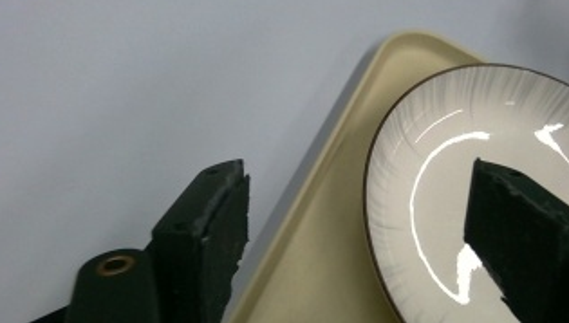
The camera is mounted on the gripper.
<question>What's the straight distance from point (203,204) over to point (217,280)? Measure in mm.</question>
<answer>15</answer>
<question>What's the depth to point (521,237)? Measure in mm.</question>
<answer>75</answer>
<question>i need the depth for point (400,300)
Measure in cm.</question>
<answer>18.5</answer>
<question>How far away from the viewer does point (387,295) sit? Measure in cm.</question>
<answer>16.8</answer>
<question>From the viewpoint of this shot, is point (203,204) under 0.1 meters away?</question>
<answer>yes</answer>
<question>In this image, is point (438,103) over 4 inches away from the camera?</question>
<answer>yes</answer>
